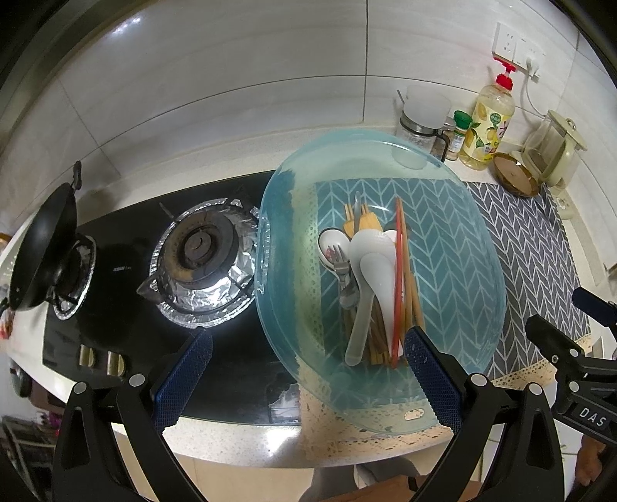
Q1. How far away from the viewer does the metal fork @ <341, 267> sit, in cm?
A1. Around 29.2 cm.

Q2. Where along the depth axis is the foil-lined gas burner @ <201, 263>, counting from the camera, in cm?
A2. Around 30.9 cm.

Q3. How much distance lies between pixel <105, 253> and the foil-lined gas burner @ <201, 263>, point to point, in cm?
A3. Around 31.2 cm.

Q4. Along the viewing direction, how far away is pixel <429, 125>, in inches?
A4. Around 12.5 in.

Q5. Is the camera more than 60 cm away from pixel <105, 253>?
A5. No.

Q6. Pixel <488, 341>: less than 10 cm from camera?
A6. No.

